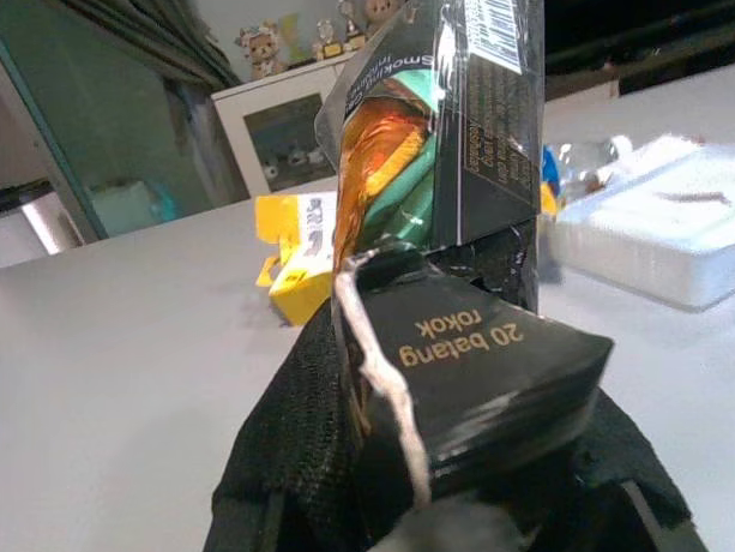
Of the crumpled black cigarette pack at (x=459, y=229) and pixel (x=697, y=301), nearest the camera position is the crumpled black cigarette pack at (x=459, y=229).
The yellow package at (x=295, y=246) sits 35.5 centimetres from the camera.
The range from the camera to the white foam tray at (x=663, y=229) is 24.2 centimetres.
The z-distance from the camera to pixel (x=496, y=130) is 8.3 centimetres.
